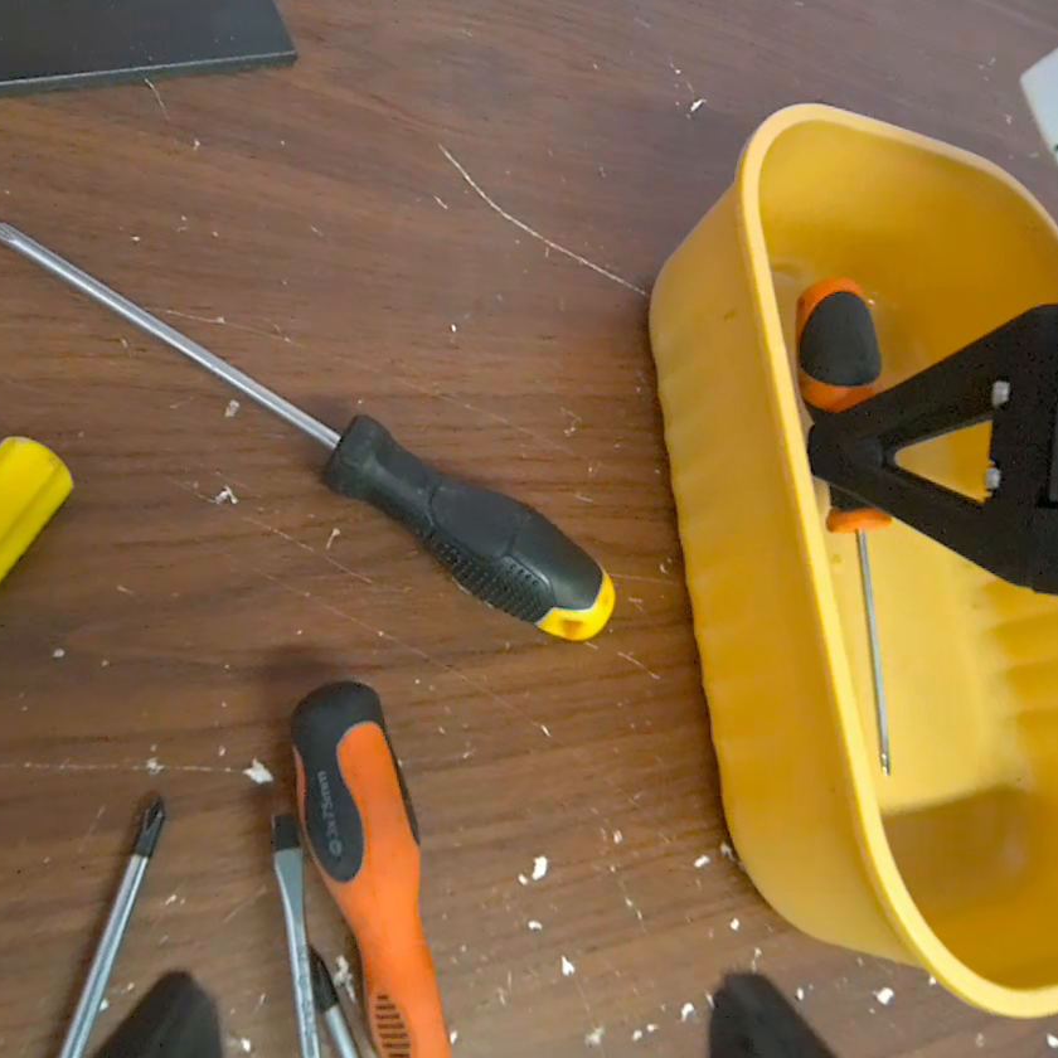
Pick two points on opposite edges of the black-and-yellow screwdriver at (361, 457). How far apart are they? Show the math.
Real size ≈ 17.9 cm
Opposite edges: (37, 241), (606, 621)
Size in the image = √((606 − 37)² + (621 − 241)²) = 684 px
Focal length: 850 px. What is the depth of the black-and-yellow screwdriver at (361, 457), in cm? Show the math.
Depth = focal length × real size ÷ size in the image = 850 × 17.9 ÷ 684 = 22.2 cm
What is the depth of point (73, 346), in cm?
21.9
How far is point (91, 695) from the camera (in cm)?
19.9
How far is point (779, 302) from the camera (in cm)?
33.3
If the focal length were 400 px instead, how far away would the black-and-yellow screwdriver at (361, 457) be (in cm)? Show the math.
Depth = focal length × real size ÷ size in the image = 400 × 17.9 ÷ 684 = 10.5 cm
